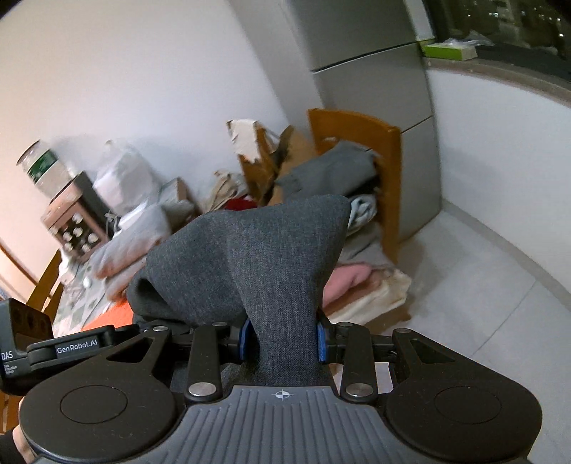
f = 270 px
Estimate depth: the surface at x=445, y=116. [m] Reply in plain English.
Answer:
Roughly 0.973 m.
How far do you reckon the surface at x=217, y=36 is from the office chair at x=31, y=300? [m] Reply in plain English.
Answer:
I can't tell, because I don't see any office chair.
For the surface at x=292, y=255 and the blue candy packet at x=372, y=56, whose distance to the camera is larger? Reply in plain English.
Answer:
I can't see the blue candy packet here.
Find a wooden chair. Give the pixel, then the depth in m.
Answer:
x=387, y=171, 0.613 m
